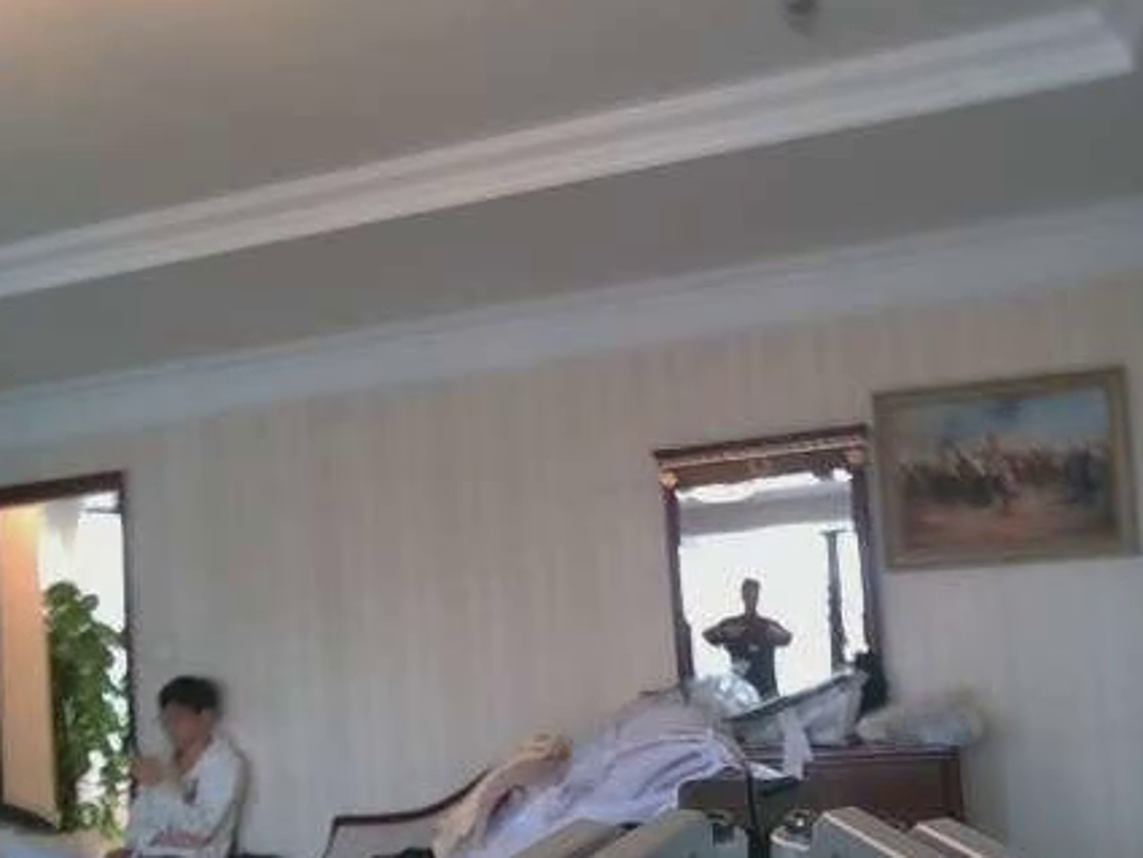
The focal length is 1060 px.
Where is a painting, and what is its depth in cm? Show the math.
Position in the image: (1004, 463)
Edge pixels: (878, 485), (1129, 459)
Size in pixels = √((1129 - 878)² + (485 - 459)²) = 252 px
True size ≈ 80.7 cm
Distance from the camera = focal length · true size / size in pixels = 1060 · 80.7 / 252 = 339.5 cm
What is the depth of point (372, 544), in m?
4.12
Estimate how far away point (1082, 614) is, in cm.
341.3
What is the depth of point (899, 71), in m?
2.61
